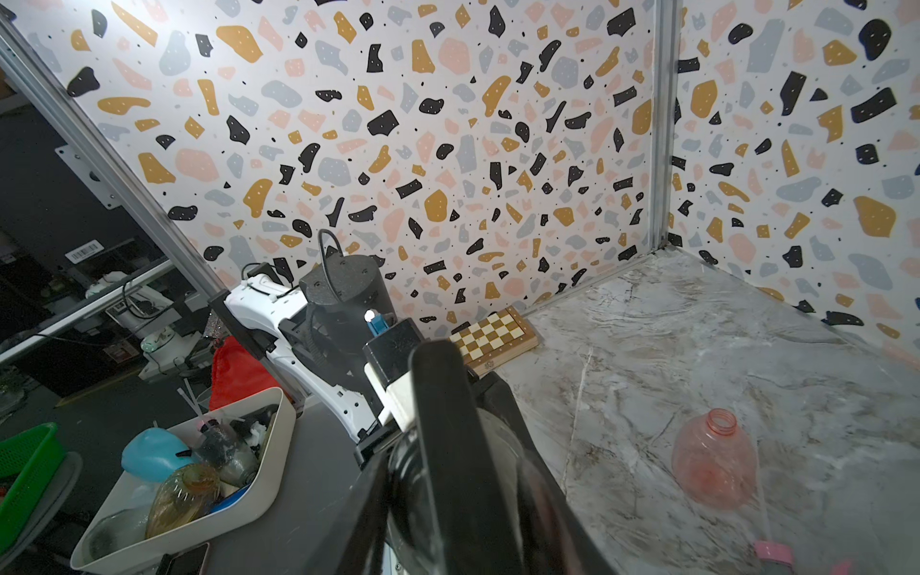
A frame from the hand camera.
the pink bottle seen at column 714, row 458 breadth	0.10 meters
